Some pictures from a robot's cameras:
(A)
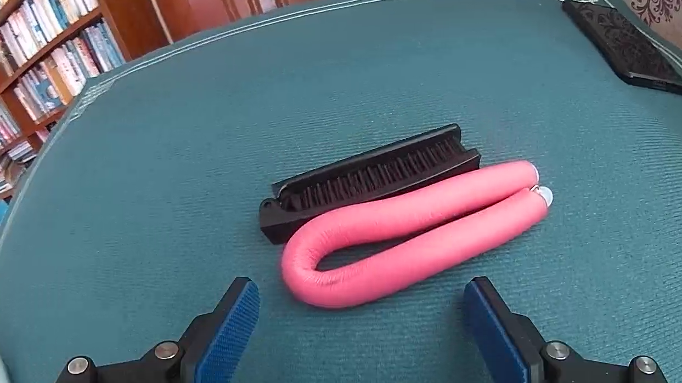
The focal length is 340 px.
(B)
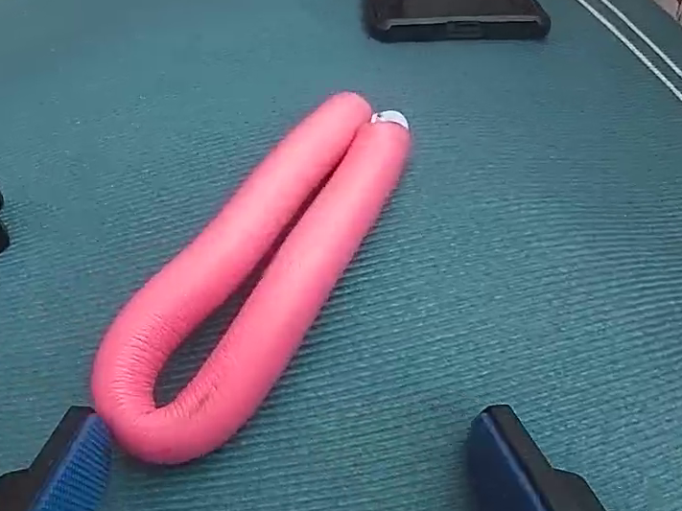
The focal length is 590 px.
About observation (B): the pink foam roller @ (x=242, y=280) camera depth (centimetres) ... 14.5
